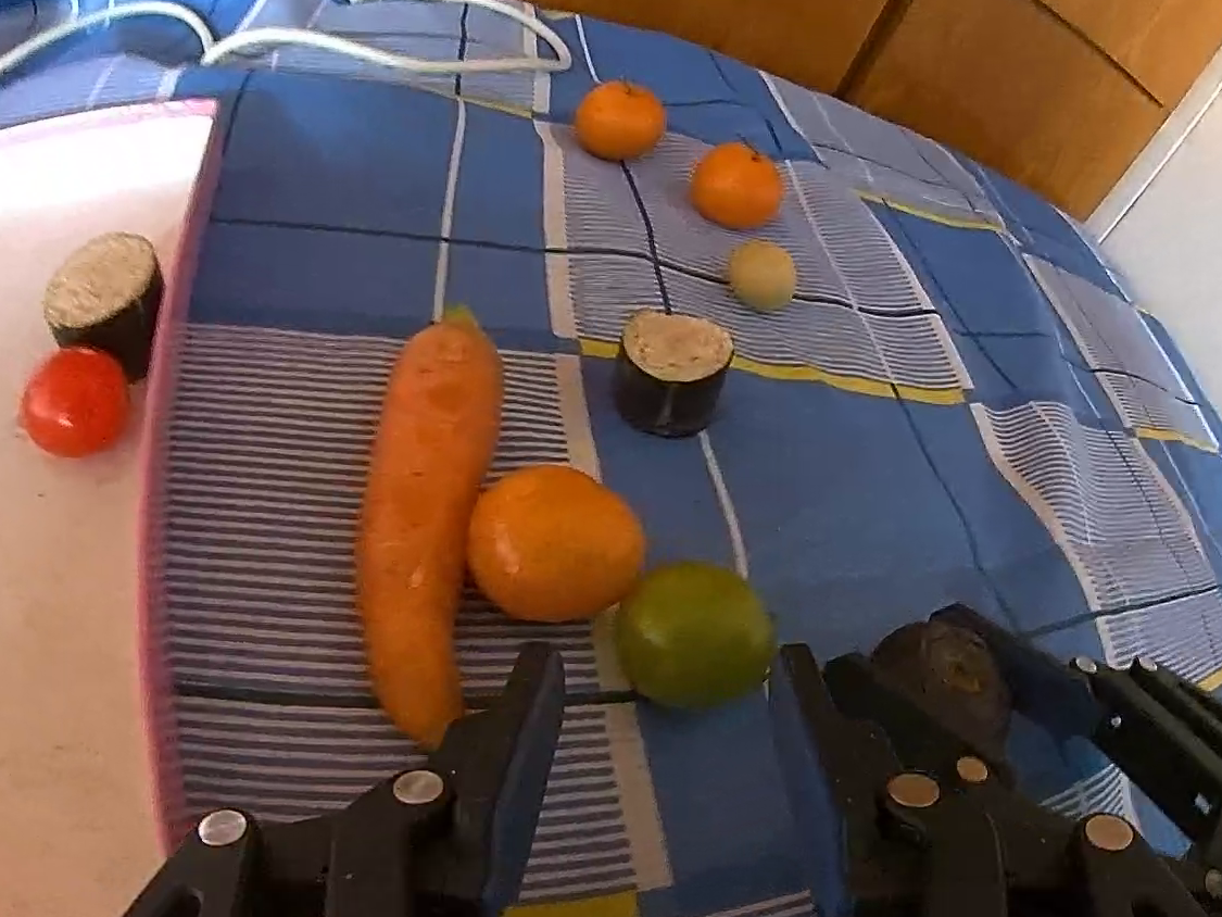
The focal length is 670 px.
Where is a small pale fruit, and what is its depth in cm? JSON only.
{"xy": [761, 274], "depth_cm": 23.5}
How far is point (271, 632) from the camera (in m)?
0.119
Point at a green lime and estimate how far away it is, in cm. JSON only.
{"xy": [696, 632], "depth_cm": 13.4}
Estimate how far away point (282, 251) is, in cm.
17.9
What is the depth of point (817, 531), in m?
0.192
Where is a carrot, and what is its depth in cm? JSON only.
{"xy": [428, 522], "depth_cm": 12.7}
